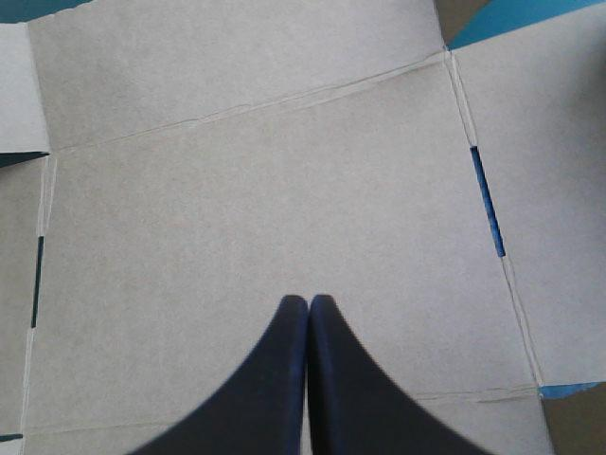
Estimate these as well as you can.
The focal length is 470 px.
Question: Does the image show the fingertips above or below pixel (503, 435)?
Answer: The fingertips appear above pixel (503, 435) in the image.

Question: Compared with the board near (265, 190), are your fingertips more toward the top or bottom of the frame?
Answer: The fingertips are closer to the bottom edge than the board near (265, 190).

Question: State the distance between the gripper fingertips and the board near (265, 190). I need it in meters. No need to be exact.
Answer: Looks like 0.16 metres.

